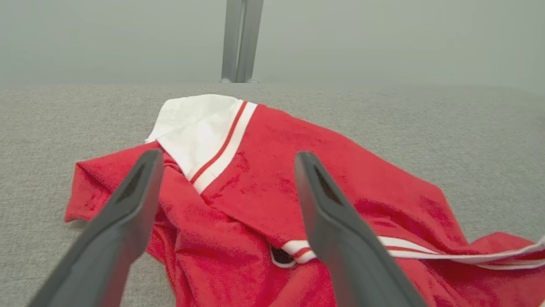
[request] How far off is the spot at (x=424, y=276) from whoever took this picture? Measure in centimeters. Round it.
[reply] About 20 centimeters.
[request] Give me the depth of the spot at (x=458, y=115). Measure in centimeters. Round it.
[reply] 47 centimeters, roughly.
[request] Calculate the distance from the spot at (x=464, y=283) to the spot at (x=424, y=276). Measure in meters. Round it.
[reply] ~0.05 meters
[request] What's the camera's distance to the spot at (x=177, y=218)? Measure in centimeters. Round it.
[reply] 19 centimeters.
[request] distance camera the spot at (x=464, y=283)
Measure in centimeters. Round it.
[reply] About 23 centimeters from the camera.
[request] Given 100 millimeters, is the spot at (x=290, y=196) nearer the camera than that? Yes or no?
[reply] No
